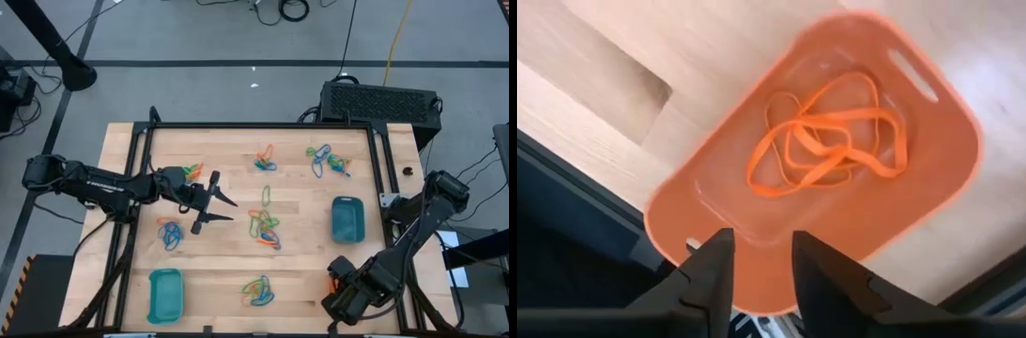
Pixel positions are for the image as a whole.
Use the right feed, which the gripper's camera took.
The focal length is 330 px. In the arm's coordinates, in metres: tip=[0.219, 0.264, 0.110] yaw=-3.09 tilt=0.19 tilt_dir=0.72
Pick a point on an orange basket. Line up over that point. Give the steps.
Orange basket: at (937, 121)
Going straight down, the gripper lands at: (777, 137)
Offset right in the image ≈ 0.075 m
Offset up in the image ≈ 0.021 m
Image right, in the arm's axes = (cos(yaw), sin(yaw)) = (cos(-3.09), sin(-3.09)) = (-0.999, -0.052)
Image up, in the arm's axes = (-sin(yaw), cos(yaw)) = (0.052, -0.999)
Move = offset right × image right + offset up × image up = 0.075 × (-0.999, -0.052) + 0.021 × (0.052, -0.999) = (-0.074, -0.025) m
New position = tip + move = (0.219, 0.264) + (-0.074, -0.025) = (0.145, 0.239) m
Length of the move = √((-0.074)² + (-0.025)²) = 0.078 m
Lined up before moving (within 0.02 m)? 0.078 ≥ 0.02, so no
